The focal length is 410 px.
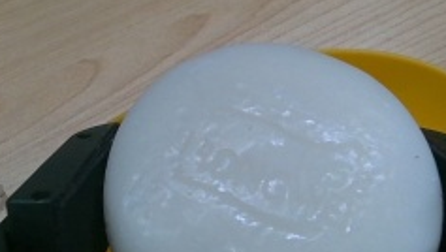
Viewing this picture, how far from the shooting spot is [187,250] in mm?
67

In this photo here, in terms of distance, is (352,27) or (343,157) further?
(352,27)

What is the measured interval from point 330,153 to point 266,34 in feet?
0.370

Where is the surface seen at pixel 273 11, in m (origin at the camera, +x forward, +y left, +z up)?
(0.181, -0.022, 0.050)

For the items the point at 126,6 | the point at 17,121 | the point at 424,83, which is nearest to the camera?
the point at 424,83

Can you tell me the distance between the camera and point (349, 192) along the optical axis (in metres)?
0.070

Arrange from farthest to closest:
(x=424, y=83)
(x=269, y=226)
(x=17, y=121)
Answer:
(x=17, y=121) → (x=424, y=83) → (x=269, y=226)

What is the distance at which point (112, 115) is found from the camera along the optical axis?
0.526 ft

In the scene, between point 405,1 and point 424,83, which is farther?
point 405,1

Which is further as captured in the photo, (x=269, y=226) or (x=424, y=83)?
(x=424, y=83)

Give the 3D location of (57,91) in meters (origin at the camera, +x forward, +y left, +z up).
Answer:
(0.164, 0.067, 0.014)

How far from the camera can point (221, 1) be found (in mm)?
183

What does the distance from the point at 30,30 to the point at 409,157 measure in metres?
0.161

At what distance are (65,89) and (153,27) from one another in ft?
0.149

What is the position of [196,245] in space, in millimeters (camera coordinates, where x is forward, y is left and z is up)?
(67, 4, -20)

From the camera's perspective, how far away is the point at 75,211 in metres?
0.071

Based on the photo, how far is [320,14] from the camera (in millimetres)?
180

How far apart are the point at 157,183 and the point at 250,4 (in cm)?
13.0

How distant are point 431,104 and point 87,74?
12.7cm

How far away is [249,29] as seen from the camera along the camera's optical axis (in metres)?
0.177

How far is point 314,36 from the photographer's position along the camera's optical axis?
17.6 cm

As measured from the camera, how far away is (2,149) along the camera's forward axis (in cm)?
15.4

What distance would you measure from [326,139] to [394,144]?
0.013 metres
